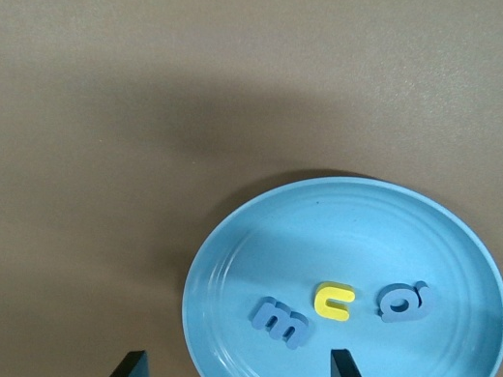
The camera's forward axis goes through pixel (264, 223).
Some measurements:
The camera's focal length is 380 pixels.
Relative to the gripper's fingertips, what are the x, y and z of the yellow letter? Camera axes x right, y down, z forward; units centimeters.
(5.6, -1.0, 8.1)
